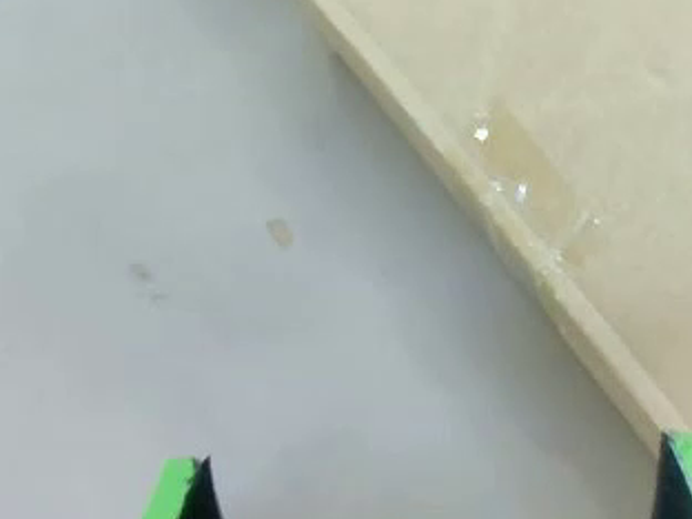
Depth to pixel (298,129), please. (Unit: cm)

31.2 centimeters

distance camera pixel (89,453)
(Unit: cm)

30.9 centimeters

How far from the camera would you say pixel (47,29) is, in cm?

34.3 centimeters

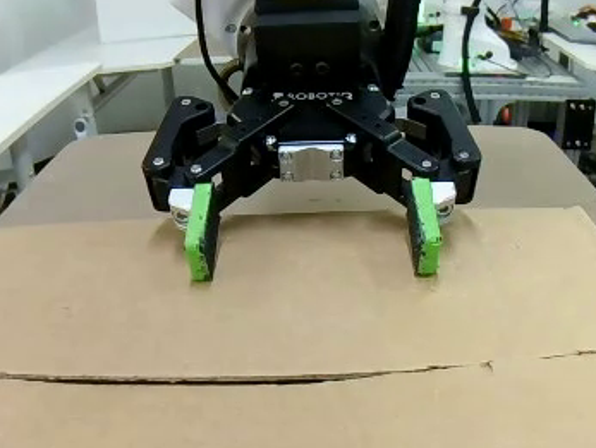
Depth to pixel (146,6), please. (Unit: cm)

182.3 centimeters

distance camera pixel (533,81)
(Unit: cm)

150.0 centimeters

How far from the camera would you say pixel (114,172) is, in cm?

63.8 centimeters

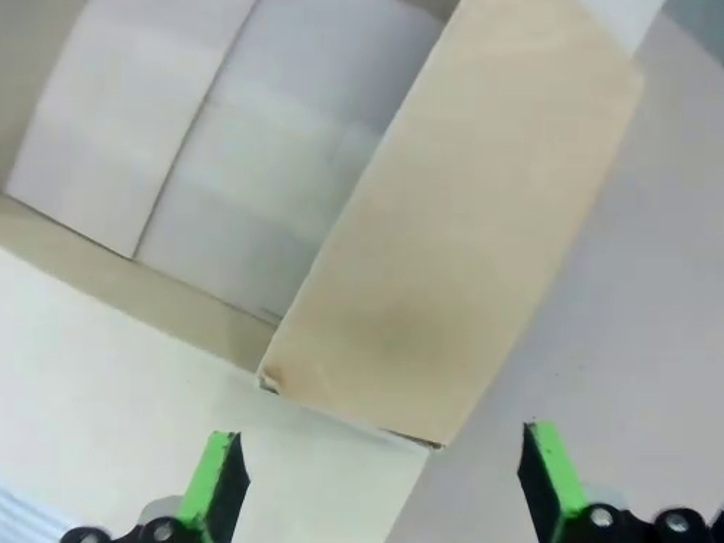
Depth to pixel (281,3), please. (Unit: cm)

32.3 centimeters

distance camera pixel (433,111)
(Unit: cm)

20.7 centimeters

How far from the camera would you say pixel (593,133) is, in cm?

23.9 centimeters

